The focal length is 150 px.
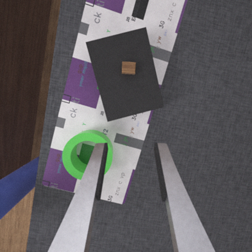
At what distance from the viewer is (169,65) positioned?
36.6 cm

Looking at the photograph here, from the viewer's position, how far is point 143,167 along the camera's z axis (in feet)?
1.294

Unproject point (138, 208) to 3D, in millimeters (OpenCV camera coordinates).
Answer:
(34, 225, 408)

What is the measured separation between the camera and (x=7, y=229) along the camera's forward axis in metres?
1.044

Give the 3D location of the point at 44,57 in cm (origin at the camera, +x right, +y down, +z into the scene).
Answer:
(-50.5, -42.1, 92.0)

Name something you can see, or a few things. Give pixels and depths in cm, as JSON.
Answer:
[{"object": "box", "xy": [125, 86], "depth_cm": 31.7}, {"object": "block", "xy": [128, 68], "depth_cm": 30.1}]

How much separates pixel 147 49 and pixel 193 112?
0.193 meters

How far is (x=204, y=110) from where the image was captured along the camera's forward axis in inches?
15.12

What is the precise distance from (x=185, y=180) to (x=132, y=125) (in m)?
0.210

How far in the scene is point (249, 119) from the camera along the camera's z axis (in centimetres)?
39.3

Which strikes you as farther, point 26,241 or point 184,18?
point 26,241

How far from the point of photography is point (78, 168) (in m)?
0.347

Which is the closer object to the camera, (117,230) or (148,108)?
(148,108)

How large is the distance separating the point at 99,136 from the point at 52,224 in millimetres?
288

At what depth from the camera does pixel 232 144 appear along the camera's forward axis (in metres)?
0.399

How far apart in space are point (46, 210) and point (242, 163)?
1.785 feet

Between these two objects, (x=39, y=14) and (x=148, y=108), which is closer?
(x=148, y=108)

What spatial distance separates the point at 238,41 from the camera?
36.7 centimetres
